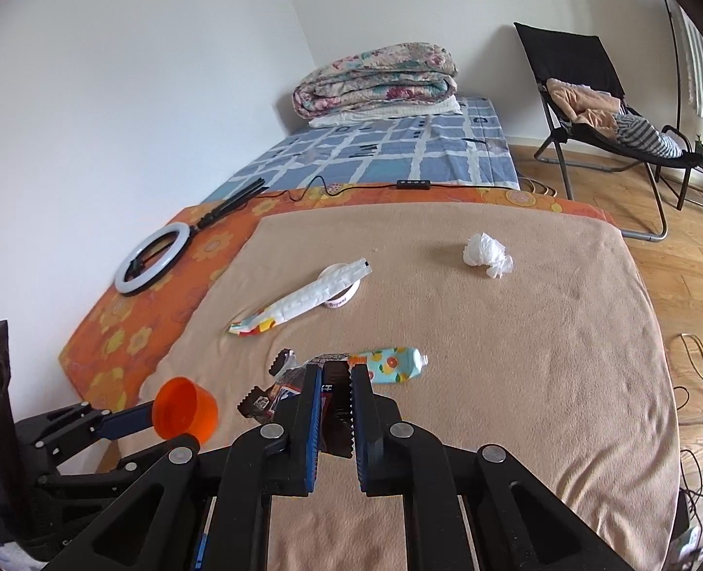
Operator: Which has the lower depth value, point <290, 52> or point <196, 66>?
Robot: Point <196, 66>.
Operator: What depth would a depth sensor at the camera report for point <161, 141> in cm?
Robot: 72.6 cm.
Operator: In this picture, how far from the camera is point <302, 97> in cm?
Robot: 112.2 cm.
Operator: If I drew a straight line from point <196, 66> to point <302, 97>, how long would it be in cm?
Robot: 50.2 cm.
Operator: distance camera point <442, 392>
Use cm.
Robot: 25.2 cm.
Operator: Check whether point <592, 311> lies at a greater depth than point <398, 532>. True or false?
Robot: True.
Operator: How much distance lies between point <592, 311> and point <398, 532>, point to point in cm?
Robot: 31.1 cm.
